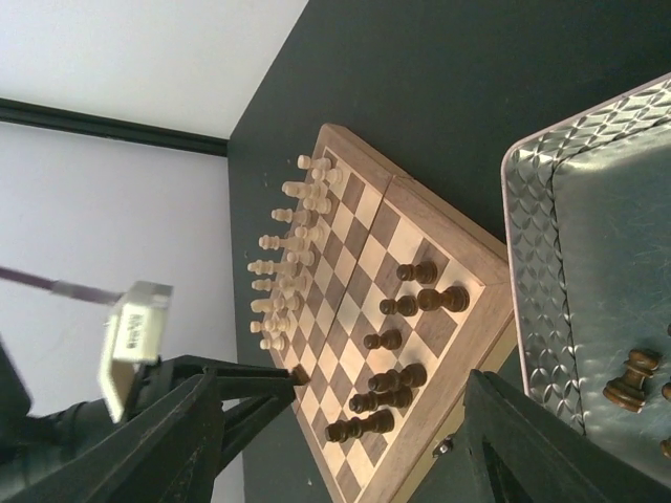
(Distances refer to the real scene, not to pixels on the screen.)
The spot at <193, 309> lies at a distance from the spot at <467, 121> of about 25.1 inches.
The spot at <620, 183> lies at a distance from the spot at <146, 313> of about 10.3 inches.
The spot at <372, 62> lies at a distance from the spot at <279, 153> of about 9.2 inches.
